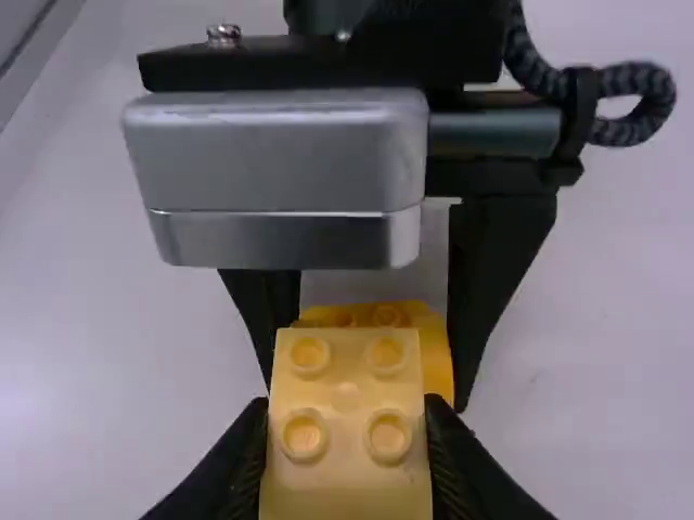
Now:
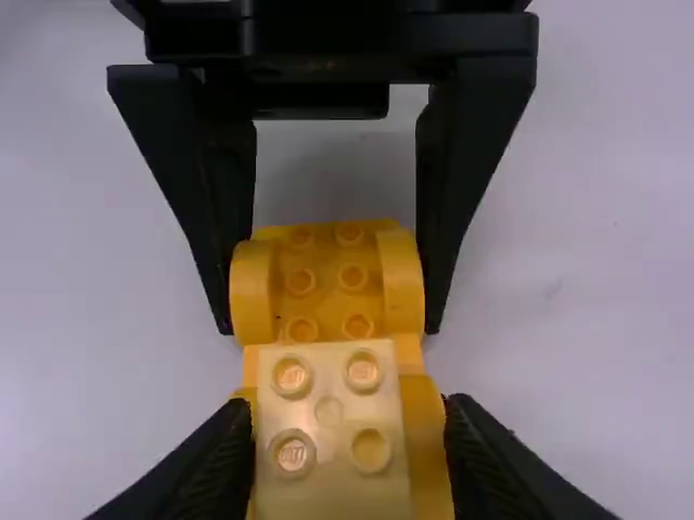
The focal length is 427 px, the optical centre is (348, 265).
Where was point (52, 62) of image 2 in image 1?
[105, 112]
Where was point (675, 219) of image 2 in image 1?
[657, 314]
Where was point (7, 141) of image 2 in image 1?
[62, 187]
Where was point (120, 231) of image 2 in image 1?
[154, 282]
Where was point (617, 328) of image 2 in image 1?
[589, 418]
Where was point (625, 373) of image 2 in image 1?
[590, 462]
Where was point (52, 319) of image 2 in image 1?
[91, 360]
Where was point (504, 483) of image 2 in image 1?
on the gripper
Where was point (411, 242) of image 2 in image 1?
moved
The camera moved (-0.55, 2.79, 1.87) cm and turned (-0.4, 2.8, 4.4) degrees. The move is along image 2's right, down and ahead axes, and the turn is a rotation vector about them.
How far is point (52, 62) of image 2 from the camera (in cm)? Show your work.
Same point in image 1: (105, 112)
Lens distortion: small
With the camera's turn undone = (105, 112) rotated by (0.4, -2.8, -4.4) degrees = (64, 124)
Disparity in y = 124 − 62 = 62 px
Pixels from centre = 124 − 265 = -141 px
Depth = (focal length × move down − pixels from centre × move ahead) / disparity = (427 × 2.79 − (-141) × 1.87) / 62 = (1191.33 − (-263.67)) / 62 = 1455 / 62 = 23.5 cm
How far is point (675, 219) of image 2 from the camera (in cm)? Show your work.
Same point in image 1: (657, 314)
Lens distortion: small
With the camera's turn undone = (657, 314) rotated by (0.4, -2.8, -4.4) degrees = (629, 287)
Disparity in y = 287 − 219 = 68 px
Pixels from centre = 287 − 265 = 22 px
Depth = (focal length × move down − pixels from centre × move ahead) / disparity = (427 × 2.79 − 22 × 1.87) / 68 = (1191.33 − 41.14) / 68 = 1150.19 / 68 = 16.9 cm
